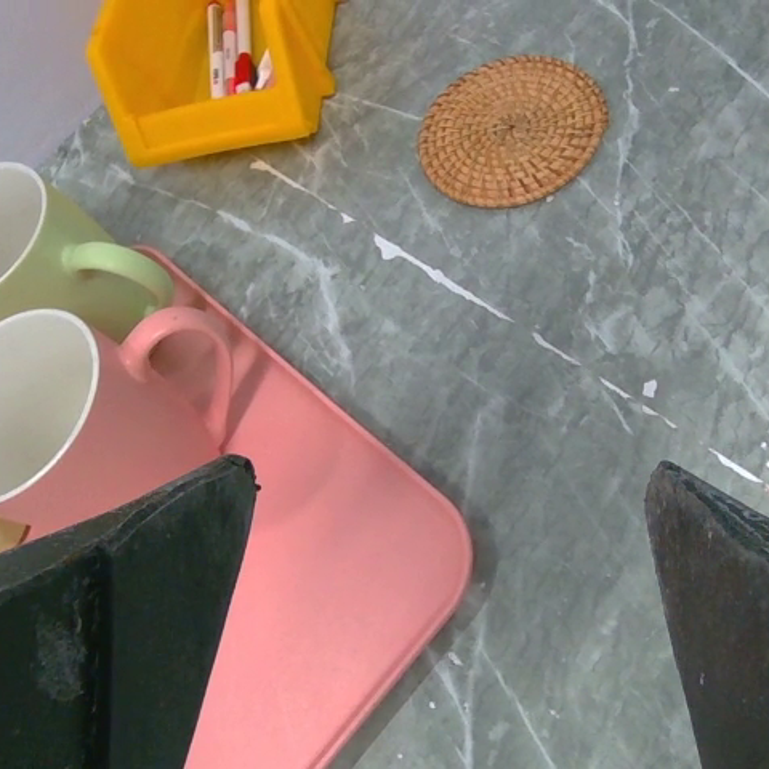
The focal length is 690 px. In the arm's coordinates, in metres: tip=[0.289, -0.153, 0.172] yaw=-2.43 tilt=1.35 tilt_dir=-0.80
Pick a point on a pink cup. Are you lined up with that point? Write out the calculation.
Pink cup: pixel (100, 444)
Spot straight below the gripper: (559, 594)
Offset right in the image: about -0.156 m
Offset up in the image: about 0.043 m
Image right, in the arm's axes = (cos(yaw), sin(yaw)) = (cos(-2.43), sin(-2.43)) = (-0.757, -0.653)
Image up, in the arm's axes = (-sin(yaw), cos(yaw)) = (0.653, -0.757)
Move = offset right * image right + offset up * image up = -0.156 * (-0.757, -0.653) + 0.043 * (0.653, -0.757) = (0.146, 0.069) m
Target = tip + move = (0.289, -0.153) + (0.146, 0.069) = (0.435, -0.084) m
Length of the move = sqrt(0.146^2 + 0.069^2) = 0.161 m
Lined up (within 0.02 m)? 0.161 >= 0.02, so no
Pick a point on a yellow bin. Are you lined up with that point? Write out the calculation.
Yellow bin: pixel (177, 124)
Spot straight below the gripper: (559, 594)
Offset right in the image: about -0.205 m
Offset up in the image: about 0.266 m
Image right, in the arm's axes = (cos(yaw), sin(yaw)) = (cos(-2.43), sin(-2.43)) = (-0.757, -0.653)
Image up, in the arm's axes = (-sin(yaw), cos(yaw)) = (0.653, -0.757)
Move = offset right * image right + offset up * image up = -0.205 * (-0.757, -0.653) + 0.266 * (0.653, -0.757) = (0.329, -0.067) m
Target = tip + move = (0.289, -0.153) + (0.329, -0.067) = (0.618, -0.220) m
Length of the move = sqrt(0.329^2 + (-0.067)^2) = 0.336 m
Lined up (within 0.02 m)? 0.336 >= 0.02, so no
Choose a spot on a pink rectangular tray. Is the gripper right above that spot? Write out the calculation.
Pink rectangular tray: pixel (354, 572)
Spot straight below the gripper: (559, 594)
Offset right in the image: about -0.090 m
Offset up in the image: about 0.012 m
Image right, in the arm's axes = (cos(yaw), sin(yaw)) = (cos(-2.43), sin(-2.43)) = (-0.757, -0.653)
Image up, in the arm's axes = (-sin(yaw), cos(yaw)) = (0.653, -0.757)
Move = offset right * image right + offset up * image up = -0.090 * (-0.757, -0.653) + 0.012 * (0.653, -0.757) = (0.076, 0.050) m
Target = tip + move = (0.289, -0.153) + (0.076, 0.050) = (0.365, -0.103) m
Length of the move = sqrt(0.076^2 + 0.050^2) = 0.091 m
Lined up (within 0.02 m)? 0.091 >= 0.02, so no
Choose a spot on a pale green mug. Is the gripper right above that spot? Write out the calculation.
Pale green mug: pixel (2, 233)
Spot straight below the gripper: (559, 594)
Offset right in the image: about -0.258 m
Offset up in the image: about 0.168 m
Image right, in the arm's axes = (cos(yaw), sin(yaw)) = (cos(-2.43), sin(-2.43)) = (-0.757, -0.653)
Image up, in the arm's axes = (-sin(yaw), cos(yaw)) = (0.653, -0.757)
Move = offset right * image right + offset up * image up = -0.258 * (-0.757, -0.653) + 0.168 * (0.653, -0.757) = (0.305, 0.041) m
Target = tip + move = (0.289, -0.153) + (0.305, 0.041) = (0.594, -0.112) m
Length of the move = sqrt(0.305^2 + 0.041^2) = 0.308 m
Lined up (within 0.02 m)? 0.308 >= 0.02, so no
